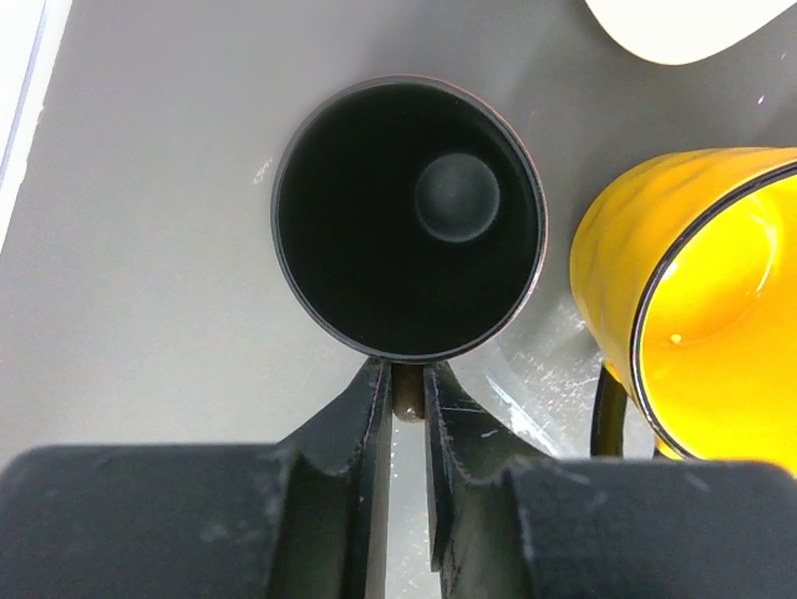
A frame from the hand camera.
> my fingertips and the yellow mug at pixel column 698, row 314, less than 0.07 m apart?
No
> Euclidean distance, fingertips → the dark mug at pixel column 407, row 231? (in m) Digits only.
0.054
